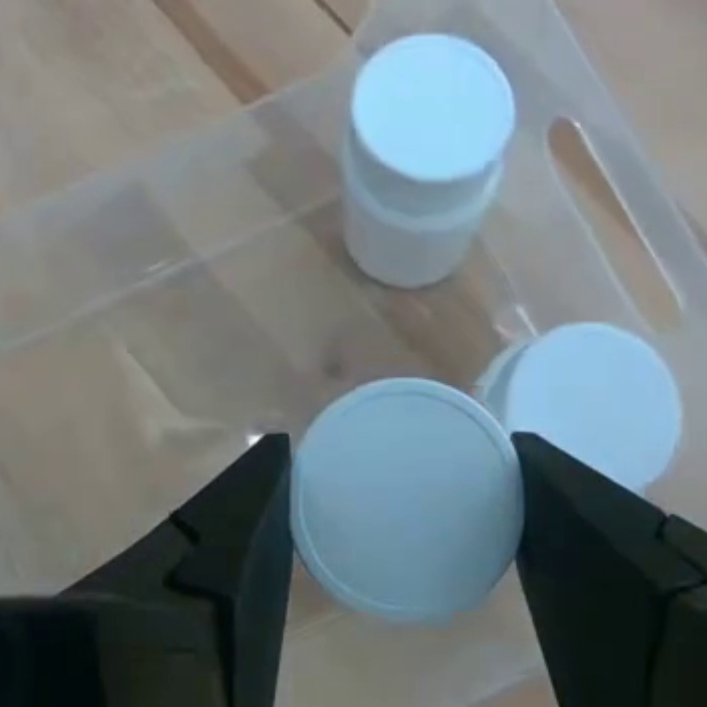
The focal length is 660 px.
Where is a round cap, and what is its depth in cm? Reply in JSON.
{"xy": [406, 475], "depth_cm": 9.4}
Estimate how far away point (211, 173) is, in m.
0.216
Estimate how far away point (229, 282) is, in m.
0.211
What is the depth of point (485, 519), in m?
0.092
